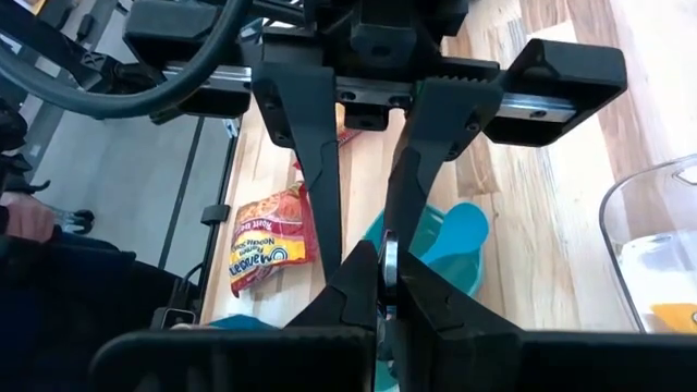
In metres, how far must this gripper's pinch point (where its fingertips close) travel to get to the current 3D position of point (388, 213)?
0.026

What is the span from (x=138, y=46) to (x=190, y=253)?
1.958 meters

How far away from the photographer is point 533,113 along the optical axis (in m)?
0.152

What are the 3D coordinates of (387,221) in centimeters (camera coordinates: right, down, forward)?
(1.4, 0.9, 13.1)

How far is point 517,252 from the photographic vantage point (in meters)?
0.315

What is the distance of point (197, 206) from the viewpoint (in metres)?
2.029

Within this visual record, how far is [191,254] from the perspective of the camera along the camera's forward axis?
6.175 feet

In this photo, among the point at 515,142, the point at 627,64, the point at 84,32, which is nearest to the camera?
the point at 515,142

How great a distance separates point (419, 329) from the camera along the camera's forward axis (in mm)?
66

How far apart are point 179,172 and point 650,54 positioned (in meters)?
2.393

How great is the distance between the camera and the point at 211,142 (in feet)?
7.289

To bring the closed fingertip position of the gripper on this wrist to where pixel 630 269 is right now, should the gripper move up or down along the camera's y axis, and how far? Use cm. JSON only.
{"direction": "down", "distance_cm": 3.7}

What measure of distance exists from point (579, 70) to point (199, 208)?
82.66 inches

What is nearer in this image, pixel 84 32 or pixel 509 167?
pixel 509 167

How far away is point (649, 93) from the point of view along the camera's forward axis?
30.8cm

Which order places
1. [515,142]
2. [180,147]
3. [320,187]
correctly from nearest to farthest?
[320,187] < [515,142] < [180,147]

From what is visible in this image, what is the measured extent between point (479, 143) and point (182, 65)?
310 mm

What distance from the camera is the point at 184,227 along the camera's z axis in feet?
6.600

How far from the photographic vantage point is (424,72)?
143 millimetres

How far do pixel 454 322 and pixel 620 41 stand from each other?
40.9 centimetres

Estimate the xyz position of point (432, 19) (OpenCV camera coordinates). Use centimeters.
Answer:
(3.2, -6.7, 13.3)

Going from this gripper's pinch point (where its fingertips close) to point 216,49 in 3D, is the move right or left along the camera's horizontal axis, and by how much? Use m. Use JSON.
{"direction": "left", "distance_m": 0.049}

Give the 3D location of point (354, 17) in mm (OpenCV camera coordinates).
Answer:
(2, -65, 129)

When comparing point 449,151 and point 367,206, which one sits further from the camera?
point 367,206

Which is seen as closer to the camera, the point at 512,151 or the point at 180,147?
the point at 512,151

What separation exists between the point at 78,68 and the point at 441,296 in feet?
2.569

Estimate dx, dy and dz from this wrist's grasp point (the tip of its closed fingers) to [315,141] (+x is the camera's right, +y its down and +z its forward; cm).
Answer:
(-2.3, -3.9, 2.0)
